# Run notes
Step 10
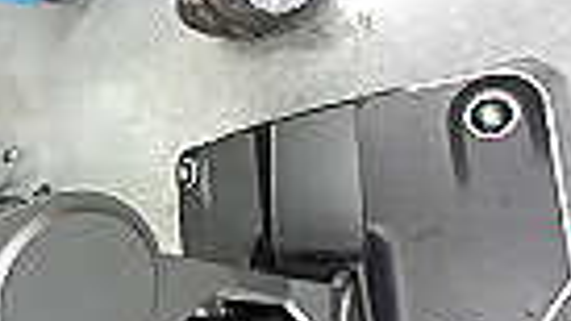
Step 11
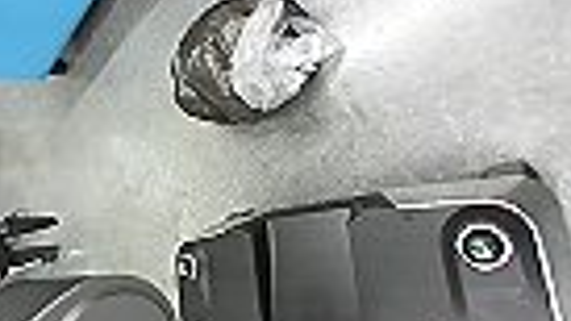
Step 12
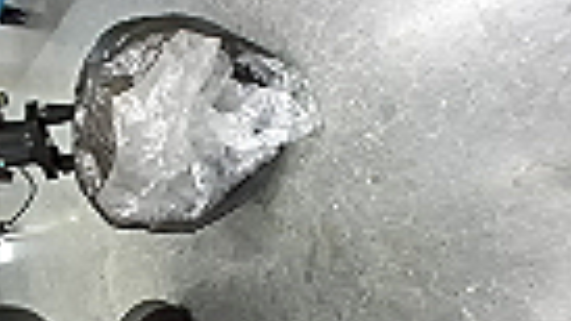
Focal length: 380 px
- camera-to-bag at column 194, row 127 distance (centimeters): 40.2
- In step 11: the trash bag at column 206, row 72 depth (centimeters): 75.1
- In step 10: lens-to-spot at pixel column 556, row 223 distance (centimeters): 42.0
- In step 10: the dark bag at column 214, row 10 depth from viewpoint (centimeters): 81.2
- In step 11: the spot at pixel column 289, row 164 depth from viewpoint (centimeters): 92.8
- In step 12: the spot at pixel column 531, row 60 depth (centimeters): 34.5
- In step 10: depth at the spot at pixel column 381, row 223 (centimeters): 52.4
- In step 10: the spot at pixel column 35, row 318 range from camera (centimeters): 23.1
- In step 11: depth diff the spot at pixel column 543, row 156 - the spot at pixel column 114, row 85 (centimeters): -68.2
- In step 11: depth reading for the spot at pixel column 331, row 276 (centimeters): 61.1
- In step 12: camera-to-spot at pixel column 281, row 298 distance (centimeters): 54.0
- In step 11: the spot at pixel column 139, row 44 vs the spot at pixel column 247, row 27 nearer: spot at pixel column 247, row 27
